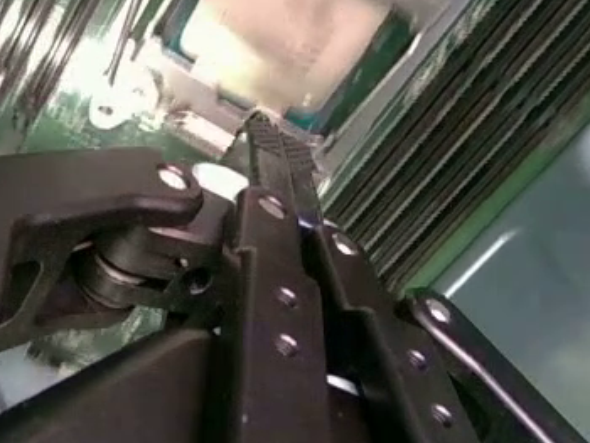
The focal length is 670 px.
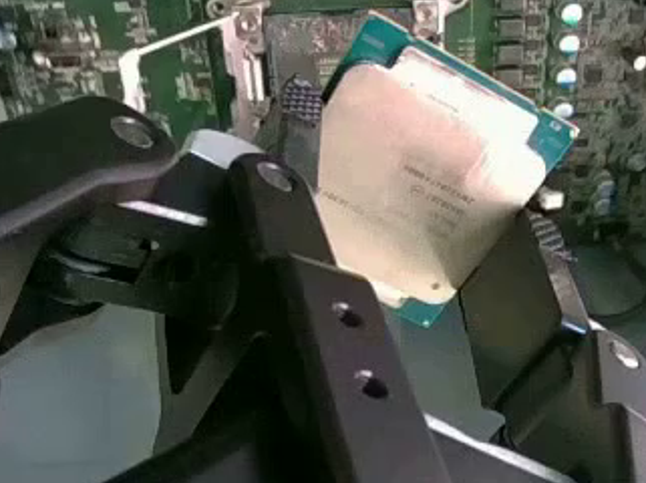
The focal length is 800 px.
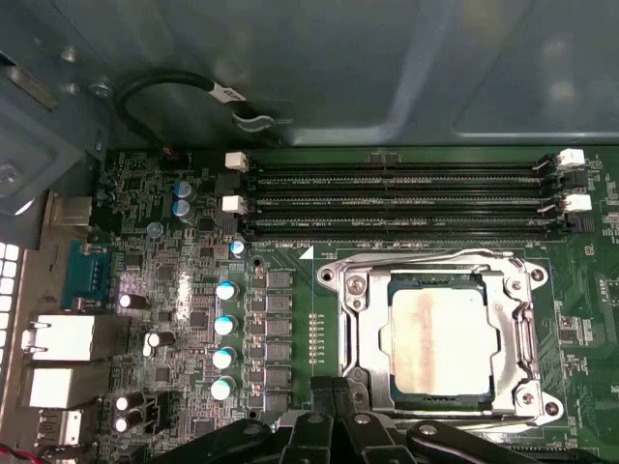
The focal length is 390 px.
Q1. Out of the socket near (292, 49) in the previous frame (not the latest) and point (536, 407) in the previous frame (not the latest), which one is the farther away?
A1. the socket near (292, 49) in the previous frame (not the latest)

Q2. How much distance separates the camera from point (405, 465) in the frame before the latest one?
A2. 2.8 inches

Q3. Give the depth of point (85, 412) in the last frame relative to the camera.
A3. 6.1 inches

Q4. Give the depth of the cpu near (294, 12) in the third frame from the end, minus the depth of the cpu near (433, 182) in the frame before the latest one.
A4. 0.9 inches

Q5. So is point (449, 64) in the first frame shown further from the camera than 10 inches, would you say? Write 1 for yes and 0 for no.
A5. 0

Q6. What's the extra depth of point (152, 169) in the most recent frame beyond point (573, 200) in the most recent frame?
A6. 1.2 inches

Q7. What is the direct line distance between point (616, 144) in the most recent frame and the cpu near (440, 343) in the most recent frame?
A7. 5.2 inches

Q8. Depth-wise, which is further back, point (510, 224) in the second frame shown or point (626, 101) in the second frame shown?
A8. point (626, 101) in the second frame shown

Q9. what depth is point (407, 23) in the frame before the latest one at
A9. 12.4 inches

